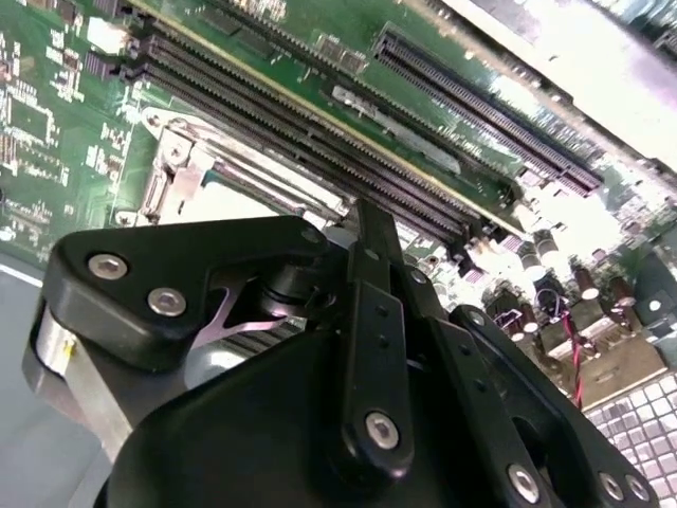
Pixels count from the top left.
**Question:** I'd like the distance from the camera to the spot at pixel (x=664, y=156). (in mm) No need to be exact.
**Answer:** 73 millimetres.

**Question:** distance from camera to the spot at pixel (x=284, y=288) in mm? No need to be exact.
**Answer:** 111 millimetres.

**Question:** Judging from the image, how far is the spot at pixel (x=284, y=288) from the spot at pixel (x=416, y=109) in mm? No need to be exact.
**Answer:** 79 millimetres.

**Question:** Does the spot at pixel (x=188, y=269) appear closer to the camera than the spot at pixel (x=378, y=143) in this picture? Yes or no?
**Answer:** Yes.

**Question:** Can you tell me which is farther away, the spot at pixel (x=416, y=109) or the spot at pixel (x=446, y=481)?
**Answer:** The spot at pixel (x=416, y=109).

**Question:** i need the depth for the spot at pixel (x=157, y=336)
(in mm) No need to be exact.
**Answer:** 68 millimetres.

